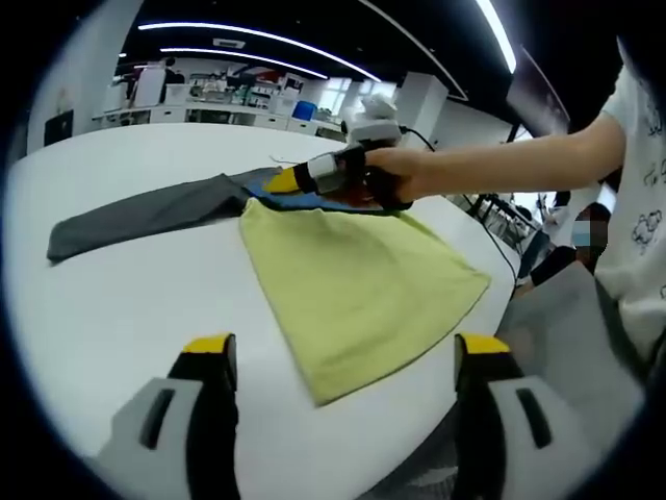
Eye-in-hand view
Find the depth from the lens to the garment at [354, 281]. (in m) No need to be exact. Approximately 0.23 m.
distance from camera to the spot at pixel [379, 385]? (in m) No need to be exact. Approximately 0.14 m.
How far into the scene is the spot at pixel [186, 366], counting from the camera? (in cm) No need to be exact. Approximately 6 cm.
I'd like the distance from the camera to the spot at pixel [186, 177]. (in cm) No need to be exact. Approximately 30 cm.
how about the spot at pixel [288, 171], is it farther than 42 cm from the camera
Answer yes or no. No.
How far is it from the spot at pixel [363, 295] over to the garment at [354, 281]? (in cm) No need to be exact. Approximately 2 cm.
